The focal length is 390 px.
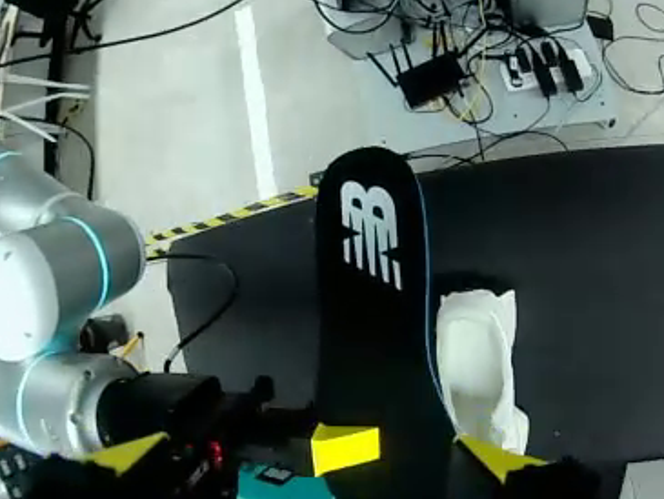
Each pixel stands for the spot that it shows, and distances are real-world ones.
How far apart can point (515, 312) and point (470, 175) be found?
17.4 cm

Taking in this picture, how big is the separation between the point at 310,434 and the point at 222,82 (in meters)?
1.790

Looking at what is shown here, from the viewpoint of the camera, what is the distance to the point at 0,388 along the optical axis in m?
0.221

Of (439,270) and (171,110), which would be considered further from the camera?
(171,110)

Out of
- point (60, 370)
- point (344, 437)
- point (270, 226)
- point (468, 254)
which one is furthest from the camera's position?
point (270, 226)

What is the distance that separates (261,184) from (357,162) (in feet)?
4.681

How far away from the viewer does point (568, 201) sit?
389 millimetres

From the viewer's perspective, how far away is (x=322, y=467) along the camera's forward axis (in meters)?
0.185

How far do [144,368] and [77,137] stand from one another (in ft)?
5.992

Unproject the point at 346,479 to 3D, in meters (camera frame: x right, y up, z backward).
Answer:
(0.011, -0.140, -0.205)

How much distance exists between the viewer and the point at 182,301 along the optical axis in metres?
0.718

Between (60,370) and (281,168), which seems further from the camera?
(281,168)

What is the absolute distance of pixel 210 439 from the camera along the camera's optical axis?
0.630ft

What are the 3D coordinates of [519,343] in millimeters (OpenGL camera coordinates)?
(235, -108, -426)

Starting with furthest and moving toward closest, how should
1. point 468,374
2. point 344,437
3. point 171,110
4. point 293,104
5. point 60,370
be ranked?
1. point 171,110
2. point 293,104
3. point 468,374
4. point 60,370
5. point 344,437

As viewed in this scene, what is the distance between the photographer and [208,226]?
1732mm

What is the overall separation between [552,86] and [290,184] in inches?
40.48

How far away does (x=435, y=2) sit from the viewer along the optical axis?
38.99 inches

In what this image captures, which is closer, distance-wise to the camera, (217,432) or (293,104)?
(217,432)

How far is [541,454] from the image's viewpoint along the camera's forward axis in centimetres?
40.6

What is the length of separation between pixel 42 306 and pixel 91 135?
8.797 feet

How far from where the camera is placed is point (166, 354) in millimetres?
2001

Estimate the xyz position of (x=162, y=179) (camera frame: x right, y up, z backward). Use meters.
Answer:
(-0.891, 0.400, -1.896)
